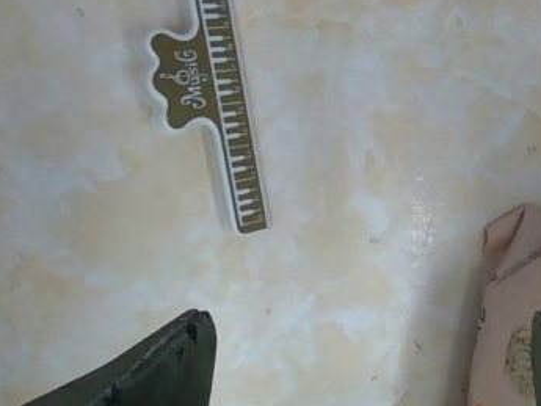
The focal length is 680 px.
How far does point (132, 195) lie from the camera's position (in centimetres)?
32.6

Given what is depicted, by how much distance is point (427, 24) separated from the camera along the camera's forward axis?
1.113ft

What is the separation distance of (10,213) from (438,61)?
0.215 meters

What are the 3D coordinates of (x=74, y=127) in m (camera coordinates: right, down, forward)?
(-0.085, -0.033, 0.320)

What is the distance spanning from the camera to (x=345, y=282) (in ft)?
1.131

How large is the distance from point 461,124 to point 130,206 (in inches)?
6.68

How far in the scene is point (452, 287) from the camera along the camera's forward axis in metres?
0.354

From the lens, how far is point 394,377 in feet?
1.159

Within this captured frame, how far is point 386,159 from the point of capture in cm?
34.2

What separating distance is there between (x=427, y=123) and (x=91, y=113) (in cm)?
16.1

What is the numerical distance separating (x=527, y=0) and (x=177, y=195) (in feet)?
0.675

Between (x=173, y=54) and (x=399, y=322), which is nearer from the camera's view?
(x=173, y=54)

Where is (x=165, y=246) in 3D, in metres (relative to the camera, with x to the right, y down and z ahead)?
(-0.048, 0.021, 0.330)

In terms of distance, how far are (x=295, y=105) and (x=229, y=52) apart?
4.0 centimetres

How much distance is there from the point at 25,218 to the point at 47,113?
0.048 metres

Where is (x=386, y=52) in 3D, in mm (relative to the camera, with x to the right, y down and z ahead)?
(59, -75, 337)

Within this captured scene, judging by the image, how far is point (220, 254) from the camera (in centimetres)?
33.4

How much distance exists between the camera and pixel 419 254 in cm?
34.9

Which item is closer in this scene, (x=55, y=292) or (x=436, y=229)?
(x=55, y=292)

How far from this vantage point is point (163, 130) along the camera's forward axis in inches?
12.80

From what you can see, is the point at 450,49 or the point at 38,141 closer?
the point at 38,141
